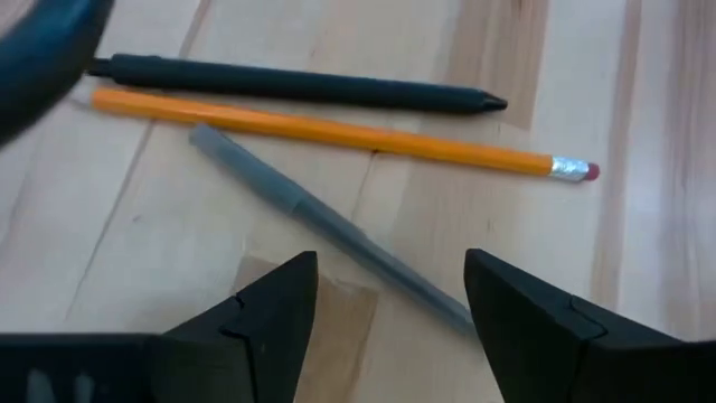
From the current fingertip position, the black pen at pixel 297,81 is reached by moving 0.032 metres to the left, 0.053 metres up and 0.035 metres forward.
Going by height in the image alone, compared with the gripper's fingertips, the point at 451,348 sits lower.
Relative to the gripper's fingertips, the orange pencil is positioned 0.019 metres to the left, 0.035 metres up and 0.030 metres forward.
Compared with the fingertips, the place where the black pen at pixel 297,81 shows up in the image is higher.
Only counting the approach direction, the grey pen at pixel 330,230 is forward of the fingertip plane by 0.015 metres.
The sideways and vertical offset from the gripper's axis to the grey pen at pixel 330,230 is 0.020 metres to the left and 0.006 metres up.
